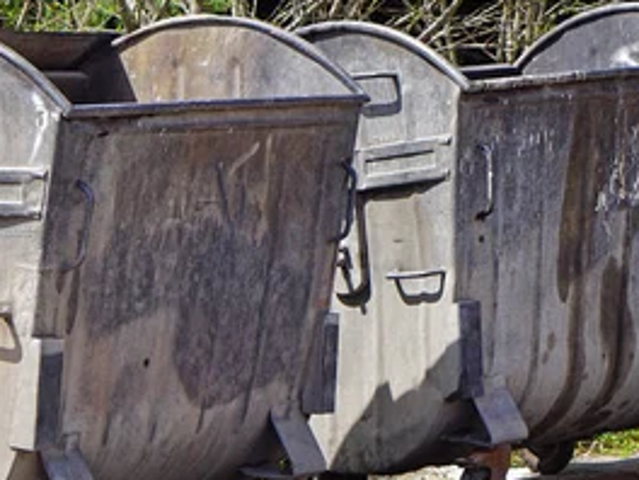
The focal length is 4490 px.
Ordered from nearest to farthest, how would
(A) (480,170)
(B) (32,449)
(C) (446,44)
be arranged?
(B) (32,449) < (A) (480,170) < (C) (446,44)

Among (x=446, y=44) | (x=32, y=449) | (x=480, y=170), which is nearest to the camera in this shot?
(x=32, y=449)

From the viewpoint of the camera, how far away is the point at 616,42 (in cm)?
1634

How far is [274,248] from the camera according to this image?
1216 centimetres

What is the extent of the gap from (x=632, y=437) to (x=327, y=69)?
198 inches

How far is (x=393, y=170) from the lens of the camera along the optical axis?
539 inches

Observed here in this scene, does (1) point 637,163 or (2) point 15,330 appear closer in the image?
(2) point 15,330

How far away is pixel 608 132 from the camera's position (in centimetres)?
1441

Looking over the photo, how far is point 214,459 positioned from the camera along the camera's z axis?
12082 mm

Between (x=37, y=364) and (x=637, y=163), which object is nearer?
(x=37, y=364)

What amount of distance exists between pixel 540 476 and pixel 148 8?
472cm

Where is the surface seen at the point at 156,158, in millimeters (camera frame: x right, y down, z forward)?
(-410, -203, 11265)

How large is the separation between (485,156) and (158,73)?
1019mm

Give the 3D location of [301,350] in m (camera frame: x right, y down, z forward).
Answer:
(-0.05, 0.30, 12.44)

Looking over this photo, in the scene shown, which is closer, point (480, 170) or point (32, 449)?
point (32, 449)

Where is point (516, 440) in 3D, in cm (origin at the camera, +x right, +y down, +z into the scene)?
(60, 60, 1361)

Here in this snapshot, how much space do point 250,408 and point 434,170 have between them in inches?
62.8

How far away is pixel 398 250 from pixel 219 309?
1924 millimetres

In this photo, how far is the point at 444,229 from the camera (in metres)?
13.5

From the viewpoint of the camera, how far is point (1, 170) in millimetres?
10862

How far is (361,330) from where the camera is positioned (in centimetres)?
1386

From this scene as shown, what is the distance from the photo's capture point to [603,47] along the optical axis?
644 inches

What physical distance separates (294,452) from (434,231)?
4.76 feet
